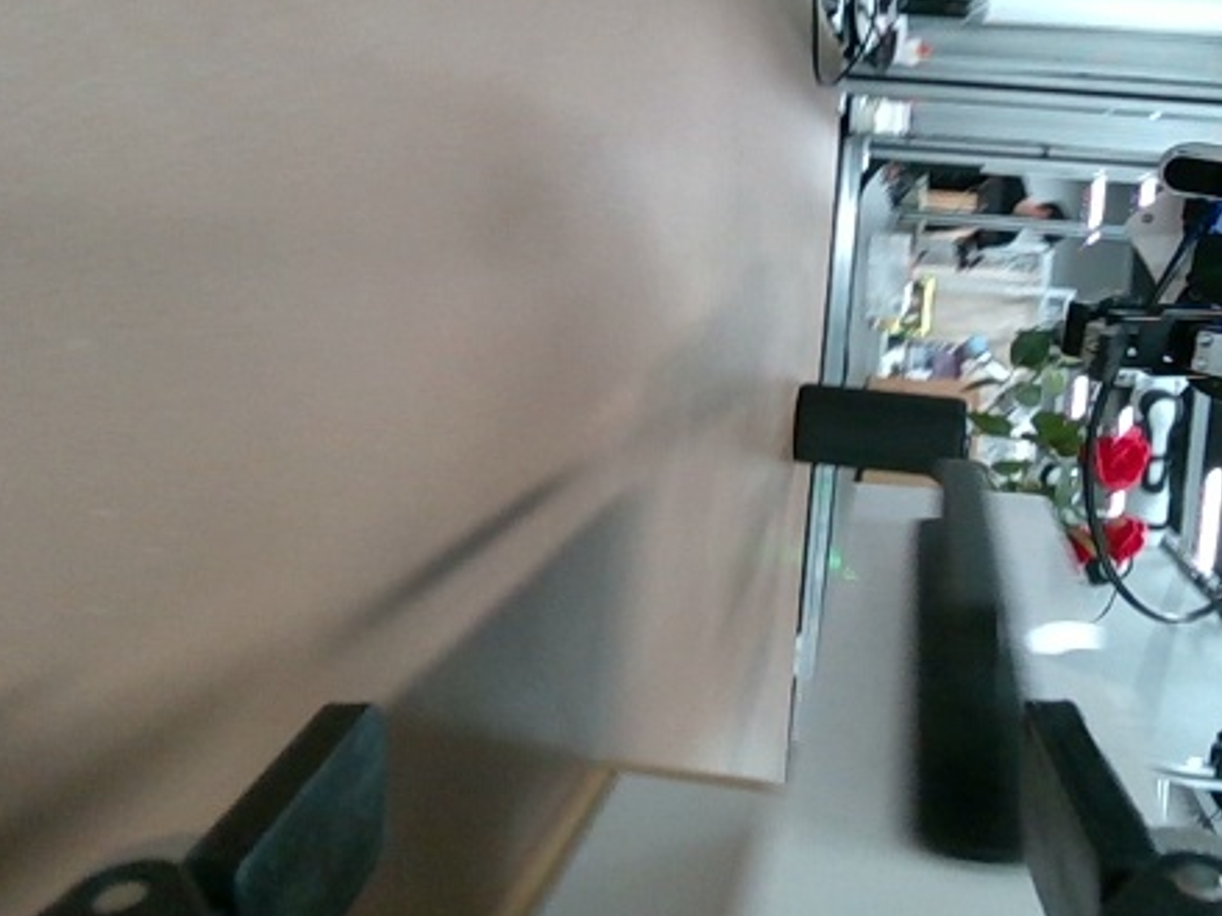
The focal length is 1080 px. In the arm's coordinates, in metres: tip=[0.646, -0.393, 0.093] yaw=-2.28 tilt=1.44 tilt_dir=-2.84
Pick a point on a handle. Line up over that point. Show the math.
Handle: at (967, 694)
Spot straight below the gripper: (127, 651)
Gap right in the picture ≈ 0.083 m
Gap up in the picture ≈ -0.106 m
Picture right, in the arm's axes = (cos(yaw), sin(yaw)) = (cos(-2.28), sin(-2.28)) = (-0.651, -0.759)
Picture up, in the arm's axes = (-sin(yaw), cos(yaw)) = (0.759, -0.651)
Move = gap right * picture right + gap up * picture up = 0.083 * (-0.651, -0.759) + (-0.106) * (0.759, -0.651) = (-0.134, 0.006) m
New position = tip + move = (0.646, -0.393) + (-0.134, 0.006) = (0.512, -0.387) m
Length of the move = sqrt((-0.134)^2 + 0.006^2) = 0.134 m
Already lined up (within 0.02 m)? 0.134 >= 0.02, so no
